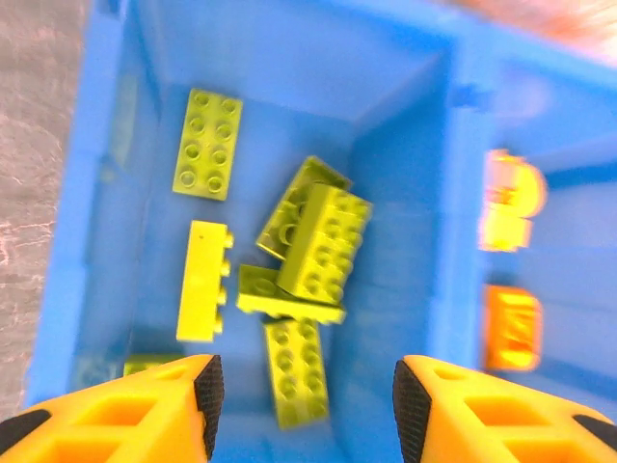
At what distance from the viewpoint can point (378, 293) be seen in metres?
0.202

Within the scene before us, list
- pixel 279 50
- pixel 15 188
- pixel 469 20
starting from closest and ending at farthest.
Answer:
pixel 469 20
pixel 279 50
pixel 15 188

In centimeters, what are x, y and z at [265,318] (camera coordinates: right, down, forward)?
(-2.4, 5.5, 24.2)

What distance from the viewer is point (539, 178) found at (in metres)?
0.270

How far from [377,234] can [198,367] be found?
0.149 meters

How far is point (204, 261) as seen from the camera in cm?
20.3

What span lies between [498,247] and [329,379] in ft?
0.499

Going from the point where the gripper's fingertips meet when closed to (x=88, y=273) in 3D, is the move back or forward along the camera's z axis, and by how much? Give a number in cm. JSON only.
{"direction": "forward", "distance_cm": 3.0}

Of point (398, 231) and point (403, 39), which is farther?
point (398, 231)

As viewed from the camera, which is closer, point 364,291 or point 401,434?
point 401,434

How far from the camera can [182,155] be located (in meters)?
0.224

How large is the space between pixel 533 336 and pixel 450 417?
26.2 cm

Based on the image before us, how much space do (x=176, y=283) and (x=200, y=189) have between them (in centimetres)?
5.9

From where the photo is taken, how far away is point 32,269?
212mm

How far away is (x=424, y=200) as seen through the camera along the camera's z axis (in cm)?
17.3

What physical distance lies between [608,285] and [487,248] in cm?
7.6

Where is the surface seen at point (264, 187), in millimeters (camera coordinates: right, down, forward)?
(-25, -29, 247)

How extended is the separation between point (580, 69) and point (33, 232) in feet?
0.984

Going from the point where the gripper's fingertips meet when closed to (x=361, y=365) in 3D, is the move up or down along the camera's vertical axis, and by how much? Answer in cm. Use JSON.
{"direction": "down", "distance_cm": 3.9}

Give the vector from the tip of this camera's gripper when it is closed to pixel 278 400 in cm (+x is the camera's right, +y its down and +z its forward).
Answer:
(-1.6, 6.5, 13.1)

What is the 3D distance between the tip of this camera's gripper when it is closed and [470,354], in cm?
9.6

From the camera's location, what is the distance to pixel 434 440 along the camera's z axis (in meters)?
0.068

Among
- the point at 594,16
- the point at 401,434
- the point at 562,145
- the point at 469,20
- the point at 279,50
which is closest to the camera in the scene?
the point at 401,434

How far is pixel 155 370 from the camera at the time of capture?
0.080 m

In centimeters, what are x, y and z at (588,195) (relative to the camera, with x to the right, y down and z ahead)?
(19.3, -2.5, 25.5)

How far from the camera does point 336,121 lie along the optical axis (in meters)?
0.260

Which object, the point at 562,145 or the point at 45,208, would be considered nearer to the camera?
the point at 45,208
